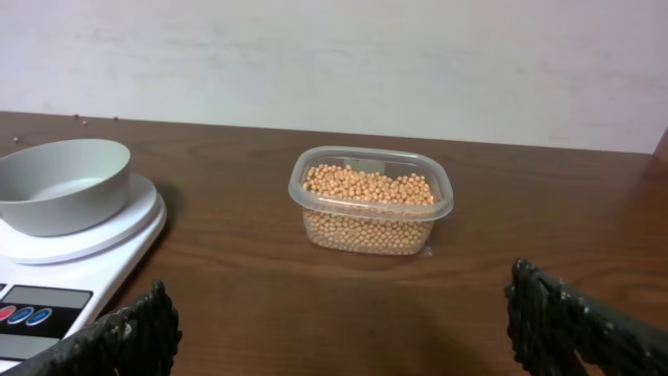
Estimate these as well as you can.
So how far away from us is the pale blue-white bowl at pixel (60, 183) in this picture? Reply in plain English.
Somewhere near 35.5 cm.
Figure out the depth difference between pixel (456, 31) and the closer pixel (29, 173)
Reply in plain English.
Something like 18.3 cm.
how far away is pixel (447, 231) from the camera in this shot
Reply in plain English.
Close to 39.1 cm.
Tell me how much more distant pixel (481, 85) is than pixel (389, 228). Reply in plain English.
Approximately 23.4 cm.
What is the depth value of the white scale at pixel (43, 298)? Reply in plain English.
I'd say 26.3 cm.
Tell me the distance between the pale blue-white bowl at pixel (60, 183) and the white scale at pixel (43, 298). Reply in plain English.
14.3 cm
Quick check: how far is pixel (531, 136) from pixel (447, 231)? Reply in plain English.
About 33.3 cm, straight-line.
